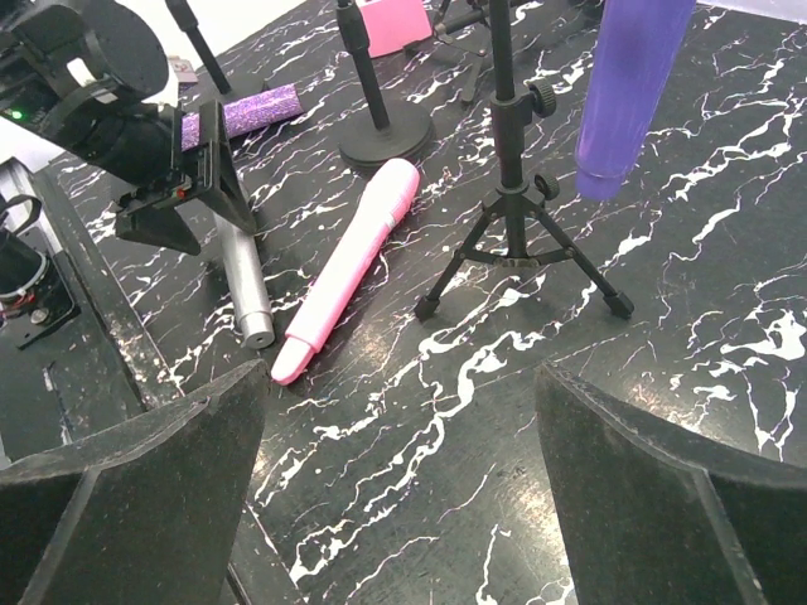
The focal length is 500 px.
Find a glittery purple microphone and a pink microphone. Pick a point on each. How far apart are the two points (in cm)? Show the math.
Glittery purple microphone: at (267, 107), depth ≈ 61.0 cm
Pink microphone: at (391, 192), depth ≈ 45.2 cm
Difference across the image ≈ 21.2 cm
Depth difference = 61.0 − 45.2 = 15.8 cm
Total distance = √(difference across the image² + depth difference²) = √(21.2² + 15.8²) = 26.4 cm
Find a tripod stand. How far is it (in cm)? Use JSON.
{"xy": [511, 110], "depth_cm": 28.2}
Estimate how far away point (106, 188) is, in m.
0.647
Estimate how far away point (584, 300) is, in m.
0.385
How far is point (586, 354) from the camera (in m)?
0.360
